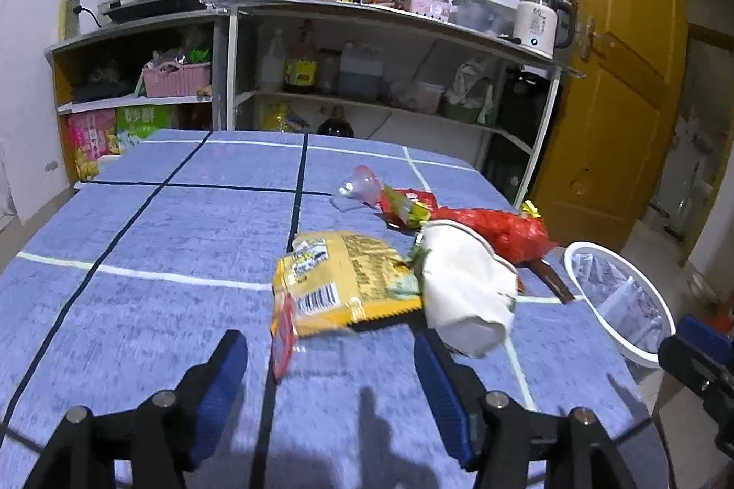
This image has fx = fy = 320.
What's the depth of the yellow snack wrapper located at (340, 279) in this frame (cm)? It's 19.9 cm away.
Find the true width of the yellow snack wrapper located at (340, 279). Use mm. Something like 90 mm.
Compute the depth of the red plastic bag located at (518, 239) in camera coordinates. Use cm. Its depth is about 26.7 cm.
